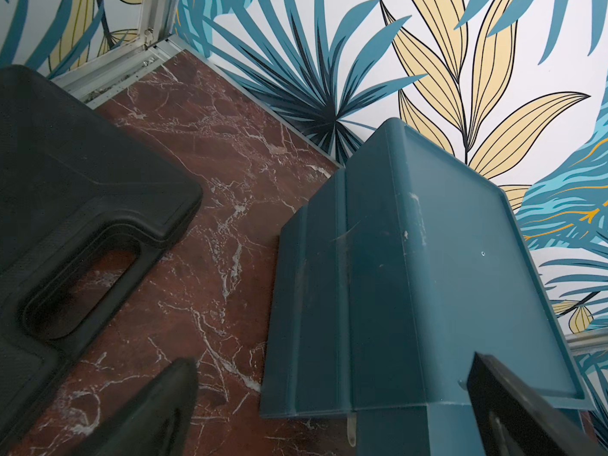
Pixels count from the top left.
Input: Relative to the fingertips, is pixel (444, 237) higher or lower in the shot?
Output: higher
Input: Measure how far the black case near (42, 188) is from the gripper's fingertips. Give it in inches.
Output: 10.2
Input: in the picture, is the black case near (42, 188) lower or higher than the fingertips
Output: higher
